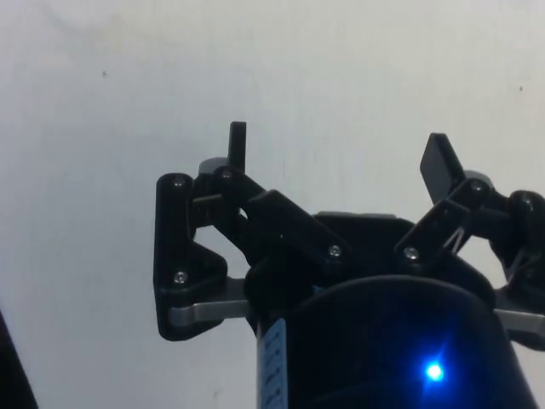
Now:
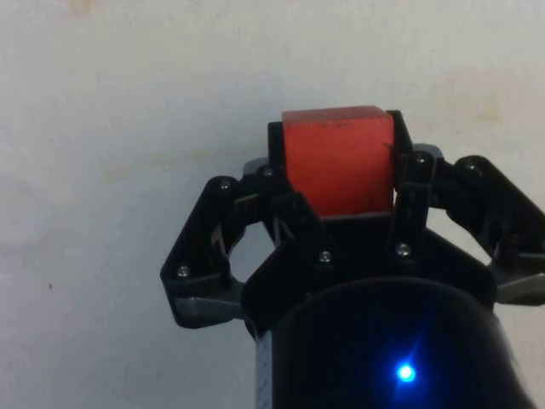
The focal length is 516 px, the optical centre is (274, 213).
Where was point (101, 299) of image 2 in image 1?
[153, 99]
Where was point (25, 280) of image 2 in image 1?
[87, 70]
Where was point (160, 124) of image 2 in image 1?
out of view
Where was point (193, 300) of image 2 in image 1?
moved
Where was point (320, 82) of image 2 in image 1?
out of view
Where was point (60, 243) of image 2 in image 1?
[126, 38]
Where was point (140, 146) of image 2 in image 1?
out of view
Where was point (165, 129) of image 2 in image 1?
out of view
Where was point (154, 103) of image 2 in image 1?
out of view
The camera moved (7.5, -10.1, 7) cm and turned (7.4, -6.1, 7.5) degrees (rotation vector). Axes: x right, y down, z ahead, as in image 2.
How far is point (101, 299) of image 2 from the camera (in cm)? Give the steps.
In image 1: (153, 99)
Lens distortion: small
Without the rotation = (153, 99) rotated by (-7.4, 6.1, -7.5) degrees = (202, 181)
Parallax in y = 181 - 299 = -118 px
Pixels from centre = 181 - 213 = -32 px
Depth = (focal length * move down - pixels from centre * move ahead) / parallax = (516 * (-10.1) - (-32) * 7) / (-118) = (-5211.6 - (-224)) / (-118) = -4987.6 / (-118) = 42.3 cm
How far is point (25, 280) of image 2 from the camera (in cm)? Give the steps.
In image 1: (87, 70)
Lens distortion: small
Without the rotation = (87, 70) rotated by (-7.4, 6.1, -7.5) degrees = (139, 163)
Parallax in y = 163 - 280 = -117 px
Pixels from centre = 163 - 213 = -50 px
Depth = (focal length * move down - pixels from centre * move ahead) / parallax = (516 * (-10.1) - (-50) * 7) / (-117) = (-5211.6 - (-350)) / (-117) = -4861.6 / (-117) = 41.6 cm
